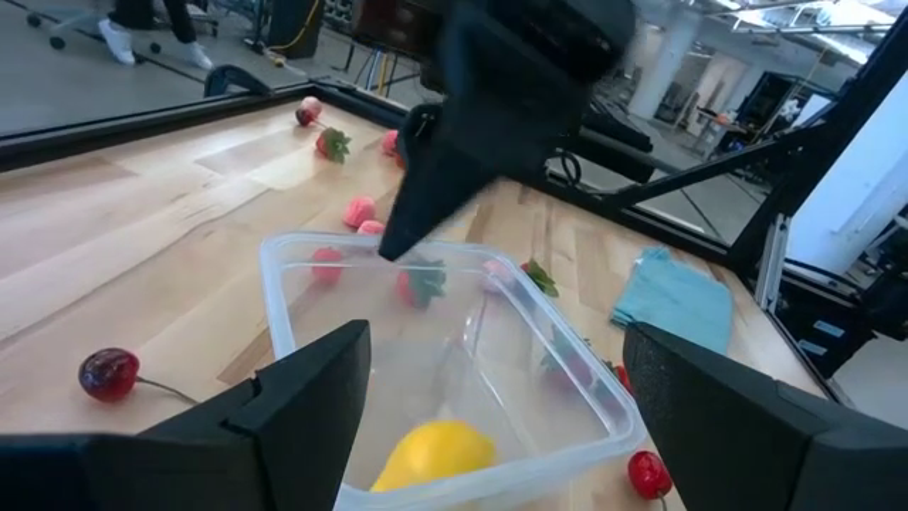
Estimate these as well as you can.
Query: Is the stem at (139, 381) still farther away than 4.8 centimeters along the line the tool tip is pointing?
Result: Yep.
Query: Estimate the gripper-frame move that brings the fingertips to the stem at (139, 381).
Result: Left by 18.1 centimeters / down by 8.9 centimeters / forward by 11.0 centimeters.
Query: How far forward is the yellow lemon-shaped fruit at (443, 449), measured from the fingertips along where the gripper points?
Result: 6.9 centimeters.
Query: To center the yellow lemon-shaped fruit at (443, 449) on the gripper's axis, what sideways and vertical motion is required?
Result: Left by 1.7 centimeters / down by 9.5 centimeters.
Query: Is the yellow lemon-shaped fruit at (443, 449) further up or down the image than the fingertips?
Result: Down.
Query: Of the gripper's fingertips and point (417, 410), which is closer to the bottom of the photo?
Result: Point (417, 410).
